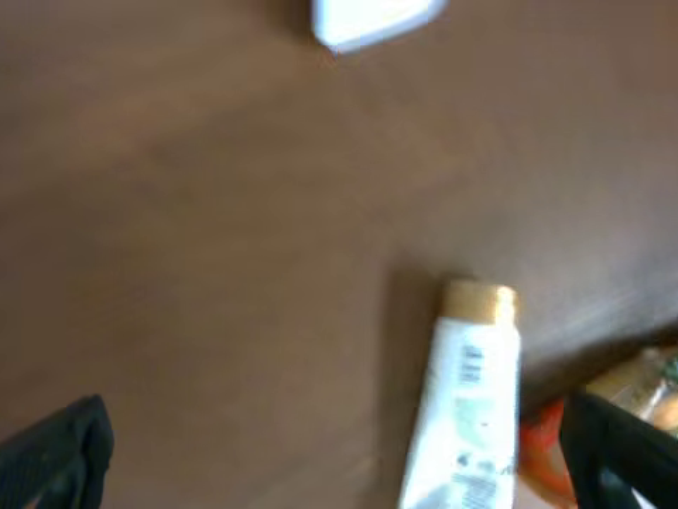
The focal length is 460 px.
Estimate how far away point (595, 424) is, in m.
0.090
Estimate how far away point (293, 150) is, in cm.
32.9
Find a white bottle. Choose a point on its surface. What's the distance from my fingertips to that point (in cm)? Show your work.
Where the fingertips would meet: at (334, 417), depth ≈ 9.5 cm
White bottle: at (461, 457), depth ≈ 29.2 cm
Ahead = object depth - fingertip depth = 29.2 - 9.5 = 19.7 cm
Right of the fingertips ≈ 7.9 cm
Down from the fingertips ≈ 9.5 cm
Total distance = sqrt(ahead^2 + right^2 + down^2) = sqrt(19.7^2 + 7.9^2 + 9.5^2) = 23.3 cm
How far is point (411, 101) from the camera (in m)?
0.343
